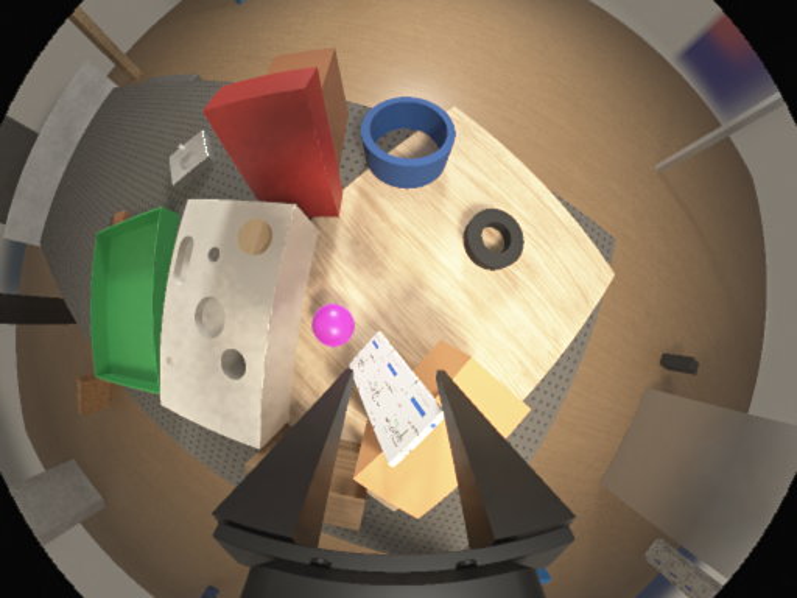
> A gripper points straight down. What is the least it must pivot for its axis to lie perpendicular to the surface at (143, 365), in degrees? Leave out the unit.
0
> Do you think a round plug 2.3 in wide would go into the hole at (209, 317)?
no
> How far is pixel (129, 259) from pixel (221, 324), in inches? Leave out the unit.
10.5
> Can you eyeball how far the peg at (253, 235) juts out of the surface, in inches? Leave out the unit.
0.3
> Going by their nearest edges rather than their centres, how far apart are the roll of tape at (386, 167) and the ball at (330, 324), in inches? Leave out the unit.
5.3
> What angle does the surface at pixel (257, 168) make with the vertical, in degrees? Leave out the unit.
13
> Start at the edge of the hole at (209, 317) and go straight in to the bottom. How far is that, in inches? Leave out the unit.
0.4
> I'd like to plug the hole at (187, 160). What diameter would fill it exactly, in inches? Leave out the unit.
1.2
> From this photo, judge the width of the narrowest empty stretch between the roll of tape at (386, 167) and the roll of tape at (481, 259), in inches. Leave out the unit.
2.3
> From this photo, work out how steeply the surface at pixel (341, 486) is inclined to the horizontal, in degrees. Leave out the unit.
89
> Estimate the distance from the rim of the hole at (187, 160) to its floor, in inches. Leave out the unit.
0.5
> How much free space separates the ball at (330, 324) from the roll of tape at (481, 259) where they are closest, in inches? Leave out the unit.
5.1
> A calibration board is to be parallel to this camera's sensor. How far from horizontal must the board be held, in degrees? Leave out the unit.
3
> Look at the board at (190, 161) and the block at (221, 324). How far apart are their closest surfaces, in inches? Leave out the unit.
3.9
